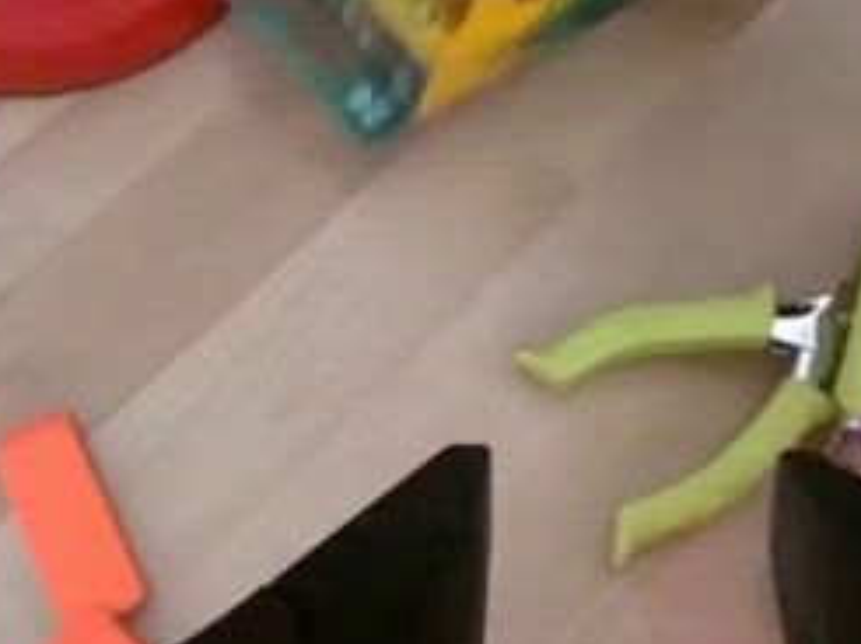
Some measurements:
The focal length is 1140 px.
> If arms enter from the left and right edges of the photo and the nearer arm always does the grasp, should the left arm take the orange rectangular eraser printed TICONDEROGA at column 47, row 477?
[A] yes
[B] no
A
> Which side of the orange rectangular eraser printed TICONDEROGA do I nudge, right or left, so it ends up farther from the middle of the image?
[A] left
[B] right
B
